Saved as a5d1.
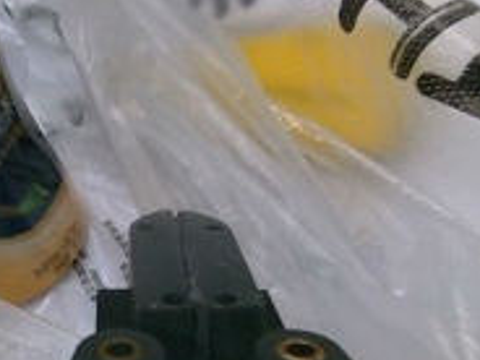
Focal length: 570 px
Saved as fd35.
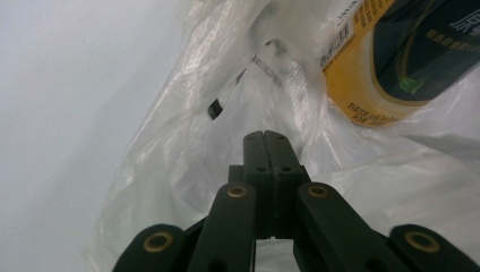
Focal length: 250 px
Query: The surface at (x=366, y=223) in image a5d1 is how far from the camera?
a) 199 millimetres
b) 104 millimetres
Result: a)
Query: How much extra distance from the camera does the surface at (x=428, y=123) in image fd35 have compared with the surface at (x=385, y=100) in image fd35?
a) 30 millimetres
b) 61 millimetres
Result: a)
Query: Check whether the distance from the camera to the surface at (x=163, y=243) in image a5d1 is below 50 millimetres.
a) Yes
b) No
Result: b)
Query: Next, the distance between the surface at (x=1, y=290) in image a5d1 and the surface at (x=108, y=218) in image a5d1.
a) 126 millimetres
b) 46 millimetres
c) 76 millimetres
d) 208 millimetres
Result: b)
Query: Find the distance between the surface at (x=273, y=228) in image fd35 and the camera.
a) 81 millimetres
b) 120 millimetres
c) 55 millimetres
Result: a)
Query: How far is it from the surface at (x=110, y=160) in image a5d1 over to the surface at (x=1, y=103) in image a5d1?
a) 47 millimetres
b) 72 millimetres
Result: b)
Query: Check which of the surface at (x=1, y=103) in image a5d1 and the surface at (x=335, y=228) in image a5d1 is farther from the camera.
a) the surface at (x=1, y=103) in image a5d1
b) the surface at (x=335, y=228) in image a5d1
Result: b)
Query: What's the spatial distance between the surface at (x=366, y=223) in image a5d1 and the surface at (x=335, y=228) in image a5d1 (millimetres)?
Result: 10 millimetres.
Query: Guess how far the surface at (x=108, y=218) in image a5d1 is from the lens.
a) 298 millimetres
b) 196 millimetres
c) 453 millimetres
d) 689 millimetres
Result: b)
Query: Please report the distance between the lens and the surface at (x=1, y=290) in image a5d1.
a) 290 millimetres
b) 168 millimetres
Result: b)
